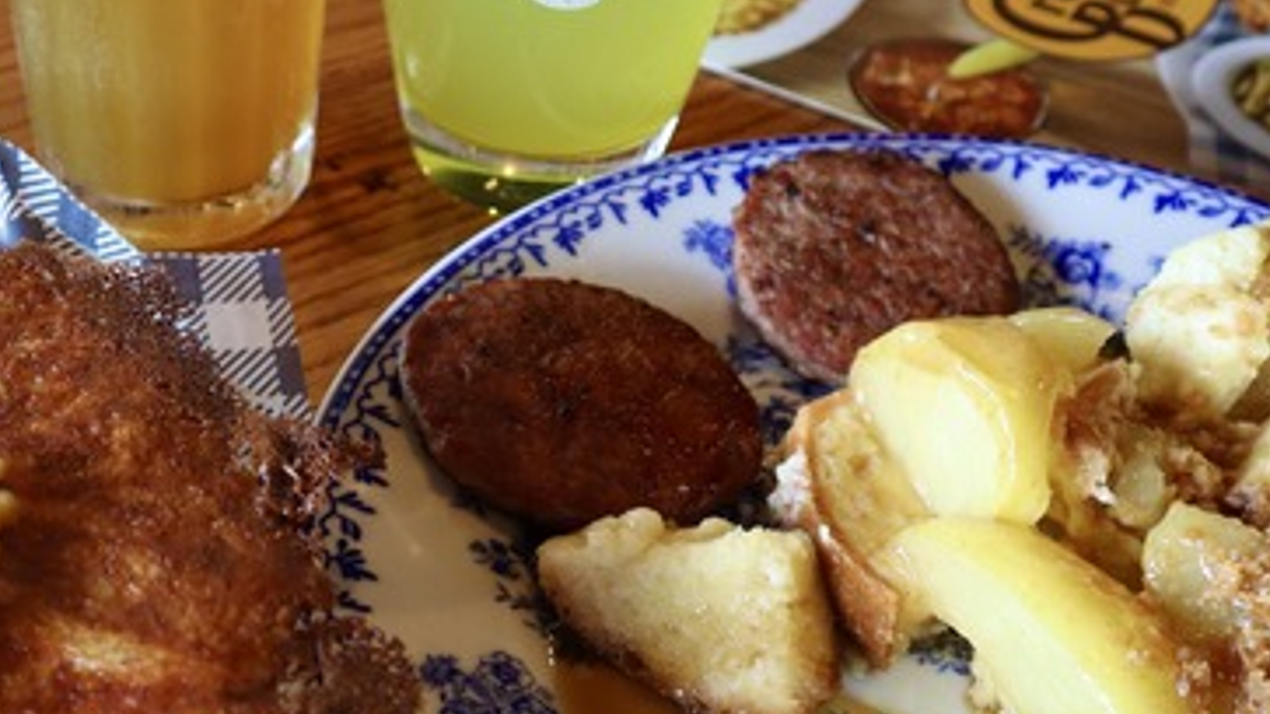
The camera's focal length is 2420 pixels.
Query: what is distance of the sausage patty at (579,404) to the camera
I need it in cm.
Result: 44.6cm
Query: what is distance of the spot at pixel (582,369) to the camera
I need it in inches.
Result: 17.7in
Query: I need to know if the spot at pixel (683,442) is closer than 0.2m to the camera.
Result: no
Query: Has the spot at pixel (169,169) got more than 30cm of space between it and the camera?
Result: yes
